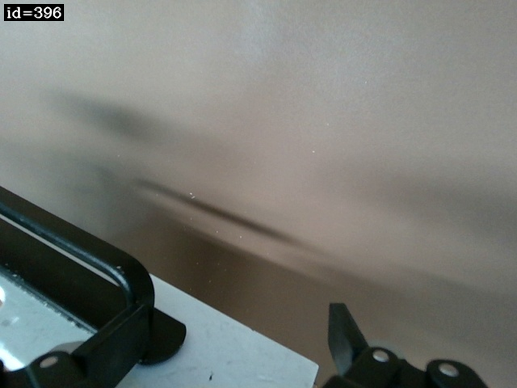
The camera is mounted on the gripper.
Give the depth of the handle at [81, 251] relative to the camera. 141 millimetres.
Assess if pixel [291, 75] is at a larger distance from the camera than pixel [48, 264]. Yes.
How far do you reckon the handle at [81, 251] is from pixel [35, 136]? 322 millimetres.
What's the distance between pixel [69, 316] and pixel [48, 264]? 35 millimetres.
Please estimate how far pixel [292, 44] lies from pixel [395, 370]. 214 millimetres.
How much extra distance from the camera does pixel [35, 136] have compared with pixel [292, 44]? 148 millimetres.
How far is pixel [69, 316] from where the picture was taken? 145 millimetres.
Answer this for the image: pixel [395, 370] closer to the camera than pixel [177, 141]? Yes.
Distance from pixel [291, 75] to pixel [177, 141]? 124 millimetres.
